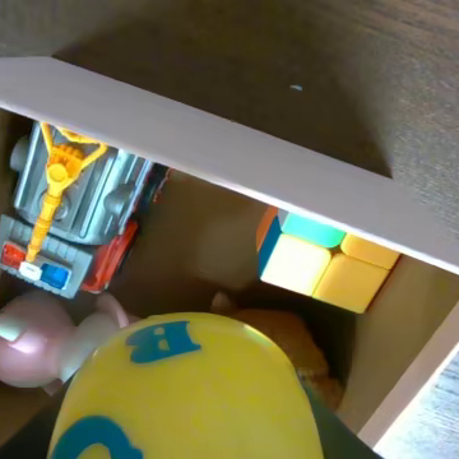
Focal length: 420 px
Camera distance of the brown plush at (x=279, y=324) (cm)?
19.4

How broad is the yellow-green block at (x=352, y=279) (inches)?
0.9

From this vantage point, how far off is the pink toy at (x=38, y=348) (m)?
0.218

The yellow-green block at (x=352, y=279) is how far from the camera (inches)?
6.9

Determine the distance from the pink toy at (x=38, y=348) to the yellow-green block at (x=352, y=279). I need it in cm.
16.0

